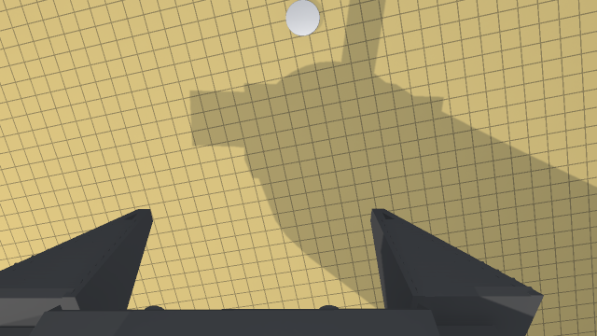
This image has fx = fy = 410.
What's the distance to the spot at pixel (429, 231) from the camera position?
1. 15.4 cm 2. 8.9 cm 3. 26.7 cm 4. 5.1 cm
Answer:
3
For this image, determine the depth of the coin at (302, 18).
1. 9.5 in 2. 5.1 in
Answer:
1
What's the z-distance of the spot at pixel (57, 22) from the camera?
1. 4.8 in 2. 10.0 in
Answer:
2
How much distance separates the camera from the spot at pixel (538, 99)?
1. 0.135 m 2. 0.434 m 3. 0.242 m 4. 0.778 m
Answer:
3
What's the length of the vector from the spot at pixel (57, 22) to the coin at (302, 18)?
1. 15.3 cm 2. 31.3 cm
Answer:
1
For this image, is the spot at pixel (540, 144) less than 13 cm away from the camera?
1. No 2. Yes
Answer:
1
